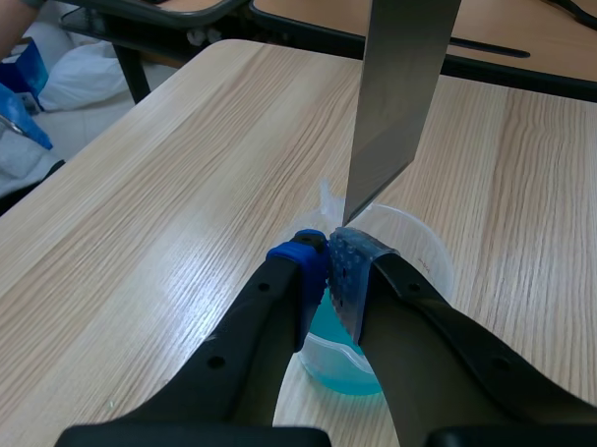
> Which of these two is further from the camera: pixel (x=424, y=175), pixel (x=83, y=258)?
pixel (x=424, y=175)
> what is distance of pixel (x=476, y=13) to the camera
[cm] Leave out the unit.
58.7
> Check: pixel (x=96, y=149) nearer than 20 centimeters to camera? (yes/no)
No.
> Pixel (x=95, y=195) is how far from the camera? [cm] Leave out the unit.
36.1
